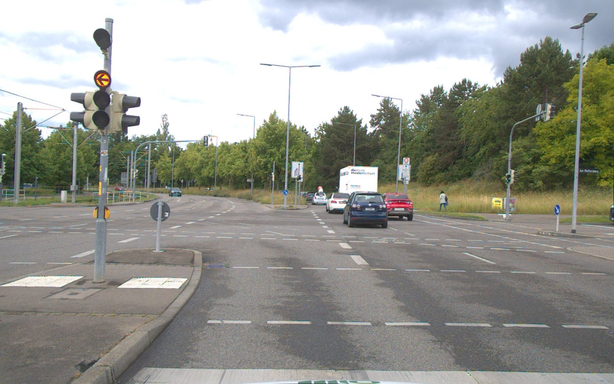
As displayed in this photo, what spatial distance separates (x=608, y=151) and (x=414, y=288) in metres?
45.7

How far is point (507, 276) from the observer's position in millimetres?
9534

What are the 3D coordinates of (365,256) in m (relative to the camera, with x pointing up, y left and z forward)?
(-1.51, -1.24, 12.02)

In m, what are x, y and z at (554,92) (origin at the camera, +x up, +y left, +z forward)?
(9.46, -24.94, 53.16)

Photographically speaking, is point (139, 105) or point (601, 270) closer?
point (139, 105)

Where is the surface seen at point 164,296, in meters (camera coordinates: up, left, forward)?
(-1.43, 2.06, 7.21)

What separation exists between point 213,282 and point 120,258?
2.97m

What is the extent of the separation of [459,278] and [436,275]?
40cm

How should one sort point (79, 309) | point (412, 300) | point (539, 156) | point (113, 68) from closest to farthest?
point (79, 309) → point (412, 300) → point (113, 68) → point (539, 156)

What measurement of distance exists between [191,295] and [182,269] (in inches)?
94.8

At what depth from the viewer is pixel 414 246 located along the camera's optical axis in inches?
573

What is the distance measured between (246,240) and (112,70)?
813 cm

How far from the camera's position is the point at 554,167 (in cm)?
4786

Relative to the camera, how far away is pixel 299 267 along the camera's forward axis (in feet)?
33.6

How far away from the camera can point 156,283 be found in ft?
26.4

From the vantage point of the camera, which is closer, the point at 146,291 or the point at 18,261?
the point at 146,291

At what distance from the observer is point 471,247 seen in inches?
575

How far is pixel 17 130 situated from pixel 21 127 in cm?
65

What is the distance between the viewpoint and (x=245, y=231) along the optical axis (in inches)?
761

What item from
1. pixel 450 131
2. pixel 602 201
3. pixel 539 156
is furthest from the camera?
pixel 450 131

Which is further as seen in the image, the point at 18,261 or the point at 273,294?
the point at 18,261

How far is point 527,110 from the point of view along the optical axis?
52.1 meters

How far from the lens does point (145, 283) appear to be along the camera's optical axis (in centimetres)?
804
